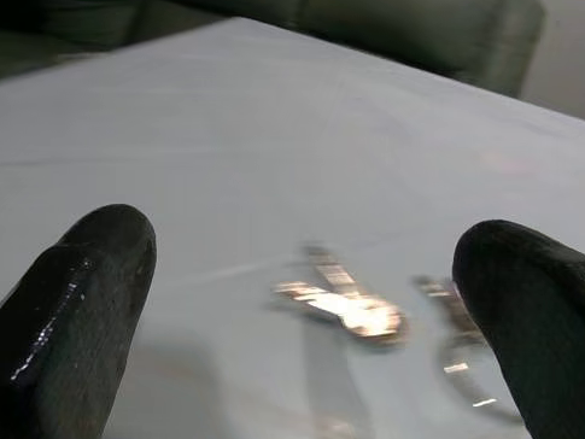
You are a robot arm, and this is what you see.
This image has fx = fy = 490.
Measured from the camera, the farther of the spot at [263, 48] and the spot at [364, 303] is the spot at [263, 48].
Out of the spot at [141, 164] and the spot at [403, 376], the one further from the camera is the spot at [141, 164].
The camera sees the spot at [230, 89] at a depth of 46 cm.
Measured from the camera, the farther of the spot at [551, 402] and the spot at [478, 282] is the spot at [478, 282].
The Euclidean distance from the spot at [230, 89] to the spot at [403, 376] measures 34 cm.
